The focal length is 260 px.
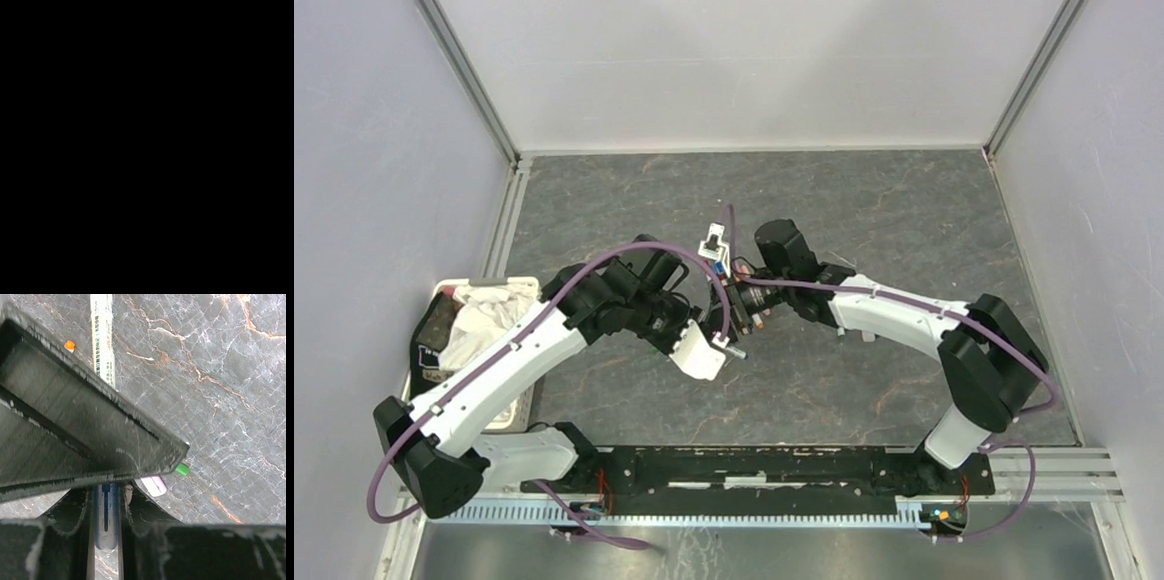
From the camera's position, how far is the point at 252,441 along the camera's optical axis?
302 mm

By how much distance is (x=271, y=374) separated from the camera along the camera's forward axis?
0.270 meters

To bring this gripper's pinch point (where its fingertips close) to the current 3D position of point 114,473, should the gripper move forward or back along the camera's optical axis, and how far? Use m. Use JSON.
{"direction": "back", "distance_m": 0.052}

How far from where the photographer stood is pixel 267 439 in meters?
0.296

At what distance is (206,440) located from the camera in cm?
31.8

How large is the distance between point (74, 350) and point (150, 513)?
29.3cm

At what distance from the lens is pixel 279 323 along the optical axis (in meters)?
0.251

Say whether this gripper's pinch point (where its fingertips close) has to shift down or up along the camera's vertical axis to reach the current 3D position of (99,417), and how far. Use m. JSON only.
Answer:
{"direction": "up", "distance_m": 0.026}

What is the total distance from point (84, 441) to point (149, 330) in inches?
9.08

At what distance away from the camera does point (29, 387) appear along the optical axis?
3.21 inches

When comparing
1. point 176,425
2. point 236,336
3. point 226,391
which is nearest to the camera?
point 236,336

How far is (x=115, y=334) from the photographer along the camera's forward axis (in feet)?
0.982

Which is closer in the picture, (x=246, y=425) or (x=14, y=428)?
(x=14, y=428)

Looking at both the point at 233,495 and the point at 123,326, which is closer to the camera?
the point at 123,326

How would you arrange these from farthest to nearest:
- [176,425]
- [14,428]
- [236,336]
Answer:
1. [176,425]
2. [236,336]
3. [14,428]

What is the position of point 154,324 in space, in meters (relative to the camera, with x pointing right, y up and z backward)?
(0.011, 0.122, -0.283)

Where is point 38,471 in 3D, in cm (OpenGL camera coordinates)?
(-3.7, -1.2, -8.8)

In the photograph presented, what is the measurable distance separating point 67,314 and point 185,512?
0.305 meters

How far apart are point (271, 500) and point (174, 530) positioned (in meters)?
0.330

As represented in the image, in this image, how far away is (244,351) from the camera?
0.880 ft

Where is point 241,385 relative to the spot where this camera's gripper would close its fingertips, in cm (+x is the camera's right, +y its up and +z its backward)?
(12.2, 7.2, -13.4)

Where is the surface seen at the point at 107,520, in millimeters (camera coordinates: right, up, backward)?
(-15, -36, -108)

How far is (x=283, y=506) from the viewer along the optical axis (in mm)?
322

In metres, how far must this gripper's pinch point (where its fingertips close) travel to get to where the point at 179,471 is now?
0.200

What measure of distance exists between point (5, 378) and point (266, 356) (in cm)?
25.4

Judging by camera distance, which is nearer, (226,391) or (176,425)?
(226,391)

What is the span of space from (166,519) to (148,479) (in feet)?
0.891
